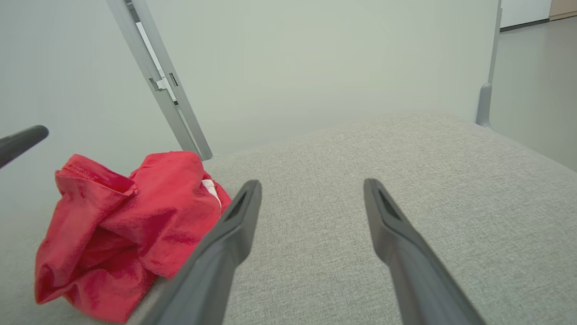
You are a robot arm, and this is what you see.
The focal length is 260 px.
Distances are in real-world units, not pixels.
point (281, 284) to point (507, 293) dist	6.7 in
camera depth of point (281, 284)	8.6 in
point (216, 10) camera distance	25.1 in
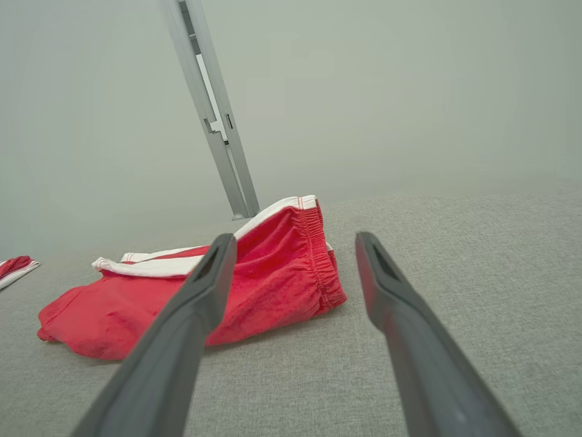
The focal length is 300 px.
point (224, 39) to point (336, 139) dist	13.1 in
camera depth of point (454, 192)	16.6 in
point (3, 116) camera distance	28.2 in
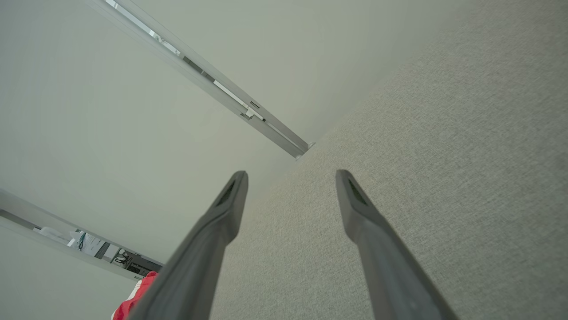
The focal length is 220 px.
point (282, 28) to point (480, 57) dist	20.0 in
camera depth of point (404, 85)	13.2 in
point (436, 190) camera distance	7.8 in
